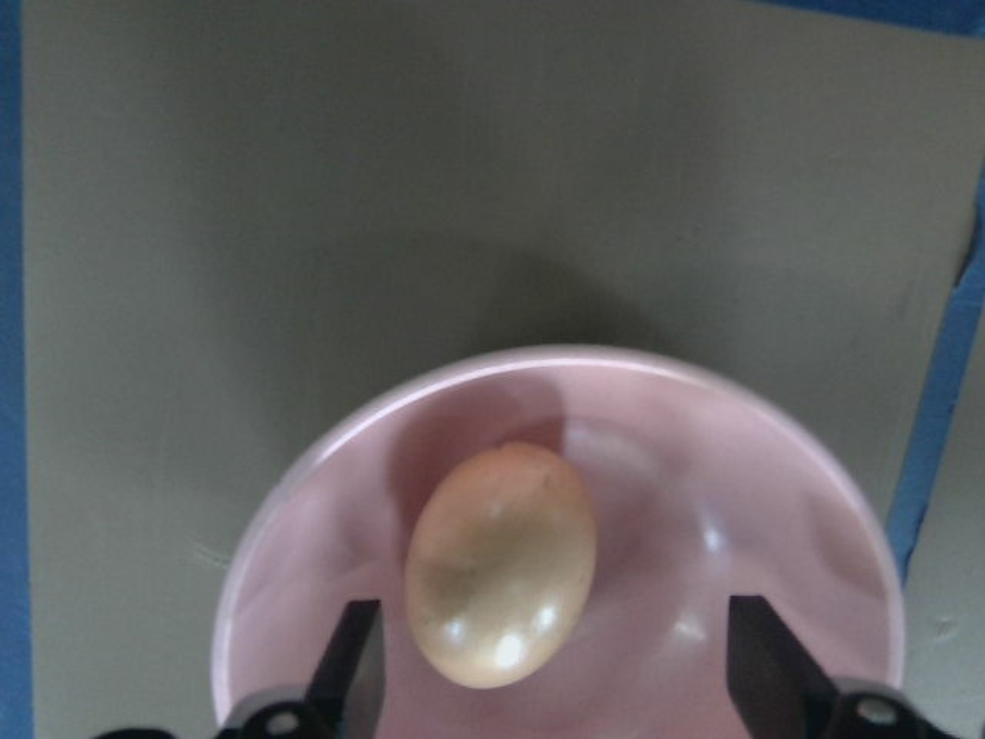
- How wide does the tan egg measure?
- approx. 4.4 centimeters
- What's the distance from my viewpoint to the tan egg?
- approx. 15.4 centimeters
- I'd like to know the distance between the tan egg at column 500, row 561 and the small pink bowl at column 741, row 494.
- approx. 5.6 centimeters
